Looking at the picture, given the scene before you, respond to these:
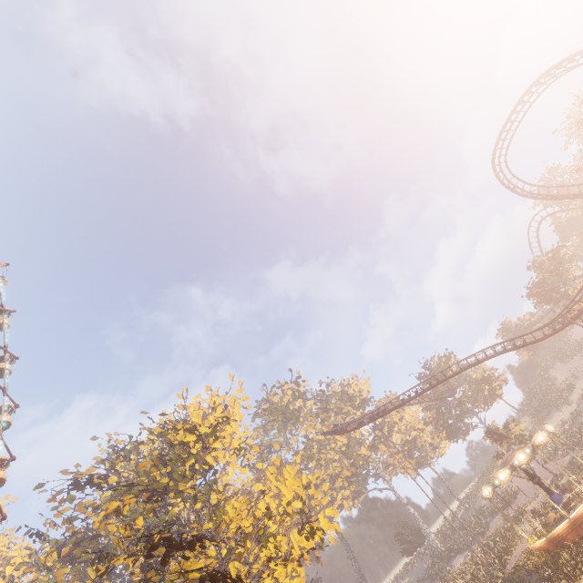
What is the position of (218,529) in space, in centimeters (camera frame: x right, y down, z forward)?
(-484, 1572, 1923)

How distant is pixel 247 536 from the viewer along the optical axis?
15109 millimetres

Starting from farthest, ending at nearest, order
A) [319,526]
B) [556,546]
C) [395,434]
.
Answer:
[395,434]
[556,546]
[319,526]

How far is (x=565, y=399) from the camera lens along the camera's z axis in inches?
1886

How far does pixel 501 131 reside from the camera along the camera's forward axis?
31.2m

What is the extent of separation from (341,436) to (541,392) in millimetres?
40528

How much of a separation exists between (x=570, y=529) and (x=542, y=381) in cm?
5617

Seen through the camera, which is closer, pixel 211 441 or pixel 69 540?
pixel 211 441

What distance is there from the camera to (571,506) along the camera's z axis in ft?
66.9

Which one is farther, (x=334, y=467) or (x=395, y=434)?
(x=395, y=434)

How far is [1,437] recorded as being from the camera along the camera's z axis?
84.8 ft

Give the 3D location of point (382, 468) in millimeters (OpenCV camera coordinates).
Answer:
(17704, 34607, 56938)

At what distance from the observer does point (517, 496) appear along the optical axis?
38.1m

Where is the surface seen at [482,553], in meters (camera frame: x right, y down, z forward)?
(19.74, 27.09, 30.16)

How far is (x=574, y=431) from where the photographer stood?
38.2 meters

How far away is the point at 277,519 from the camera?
58.9 feet

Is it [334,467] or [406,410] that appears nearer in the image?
[334,467]

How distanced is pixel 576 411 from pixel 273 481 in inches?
2015

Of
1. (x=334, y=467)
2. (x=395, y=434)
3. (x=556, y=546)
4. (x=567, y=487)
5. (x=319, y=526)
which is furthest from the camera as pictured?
(x=395, y=434)

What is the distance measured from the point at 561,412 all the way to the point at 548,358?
23.5m

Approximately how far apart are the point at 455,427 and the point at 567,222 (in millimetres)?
60182

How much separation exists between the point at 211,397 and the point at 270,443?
4551 centimetres

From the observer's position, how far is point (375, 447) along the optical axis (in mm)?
53656
